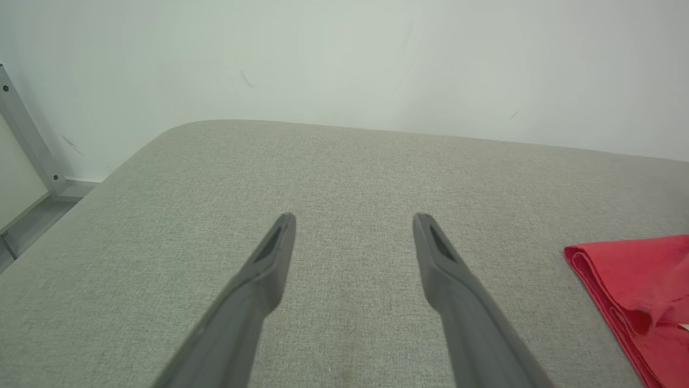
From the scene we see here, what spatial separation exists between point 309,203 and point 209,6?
0.47m

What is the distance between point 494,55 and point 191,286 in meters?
0.62

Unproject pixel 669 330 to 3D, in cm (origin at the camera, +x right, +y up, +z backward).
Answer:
(24.1, -10.2, -20.2)

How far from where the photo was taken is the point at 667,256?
24.2cm

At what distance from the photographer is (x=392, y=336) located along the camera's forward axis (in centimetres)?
20.4

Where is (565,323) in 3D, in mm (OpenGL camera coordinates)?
(166, -97, -216)

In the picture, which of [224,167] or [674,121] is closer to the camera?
[224,167]

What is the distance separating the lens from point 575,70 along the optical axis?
0.56 m

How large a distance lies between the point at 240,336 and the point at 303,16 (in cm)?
58.5

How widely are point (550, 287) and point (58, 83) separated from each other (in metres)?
0.93

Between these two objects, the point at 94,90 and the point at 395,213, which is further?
the point at 94,90

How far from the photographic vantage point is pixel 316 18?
0.53 m

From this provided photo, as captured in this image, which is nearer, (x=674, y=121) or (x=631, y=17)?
(x=631, y=17)

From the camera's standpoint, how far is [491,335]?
0.204 feet

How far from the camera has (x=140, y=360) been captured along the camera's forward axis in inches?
7.30

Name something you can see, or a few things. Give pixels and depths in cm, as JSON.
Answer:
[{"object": "jersey", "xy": [661, 303], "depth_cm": 20.4}]

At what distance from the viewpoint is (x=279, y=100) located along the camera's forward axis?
2.040ft

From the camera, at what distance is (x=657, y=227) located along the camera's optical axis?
30.2 centimetres
